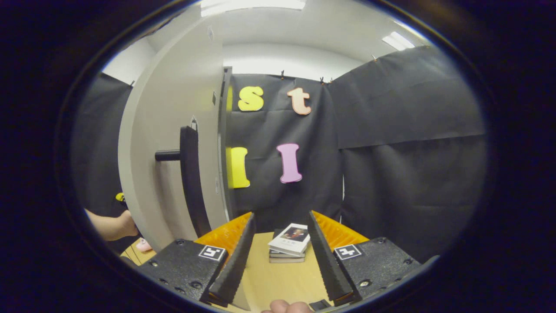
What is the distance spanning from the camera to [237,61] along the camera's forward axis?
1007mm

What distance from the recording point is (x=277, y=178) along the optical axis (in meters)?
0.85

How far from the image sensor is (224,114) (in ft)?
1.12

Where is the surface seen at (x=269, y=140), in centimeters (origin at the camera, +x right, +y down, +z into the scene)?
(-6.2, -14.5, 91.7)

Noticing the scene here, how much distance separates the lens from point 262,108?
977mm

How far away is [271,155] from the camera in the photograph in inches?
34.52

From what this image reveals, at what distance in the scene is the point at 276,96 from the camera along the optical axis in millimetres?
1020

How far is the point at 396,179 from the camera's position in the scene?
610 millimetres

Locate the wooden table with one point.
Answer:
(278, 278)

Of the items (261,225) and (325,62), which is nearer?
(261,225)

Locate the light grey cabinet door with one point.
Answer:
[173, 130]

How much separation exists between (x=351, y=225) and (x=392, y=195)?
1.456ft

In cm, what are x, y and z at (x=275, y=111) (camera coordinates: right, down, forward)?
(-2.8, -40.1, 97.9)

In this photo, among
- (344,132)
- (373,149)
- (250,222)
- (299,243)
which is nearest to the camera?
(250,222)

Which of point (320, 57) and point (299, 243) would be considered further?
point (320, 57)

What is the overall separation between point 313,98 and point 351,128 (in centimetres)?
43.6

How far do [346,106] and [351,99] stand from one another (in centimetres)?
7.9

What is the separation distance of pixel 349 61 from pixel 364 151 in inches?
50.75

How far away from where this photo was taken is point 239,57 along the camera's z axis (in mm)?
1005
